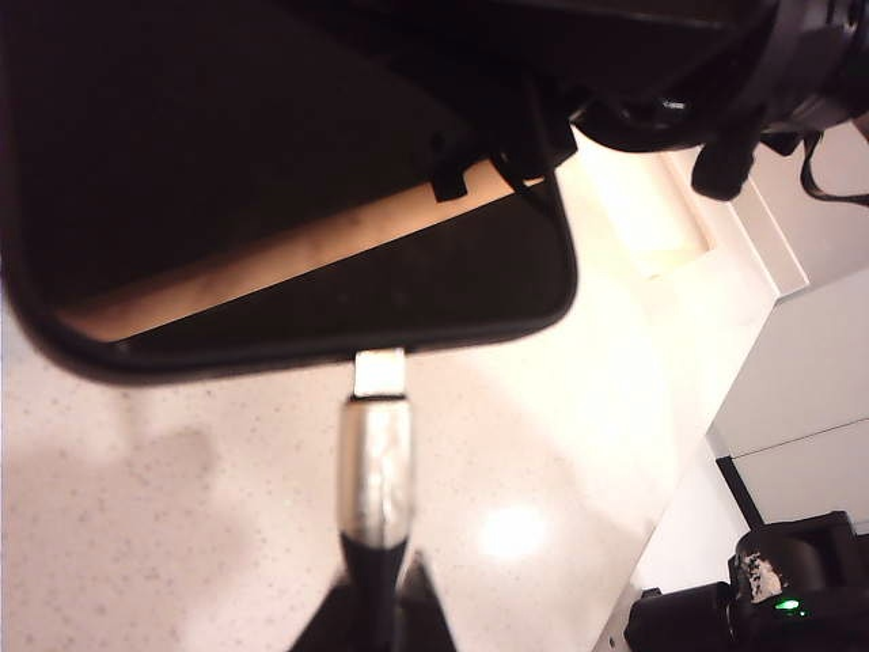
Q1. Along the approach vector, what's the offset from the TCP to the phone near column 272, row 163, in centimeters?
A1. 1.5 cm or so.

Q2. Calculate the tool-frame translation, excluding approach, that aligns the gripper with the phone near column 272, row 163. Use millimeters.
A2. It's 13 mm left and 59 mm up in the gripper's frame.

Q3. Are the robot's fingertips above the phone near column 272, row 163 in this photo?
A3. No.

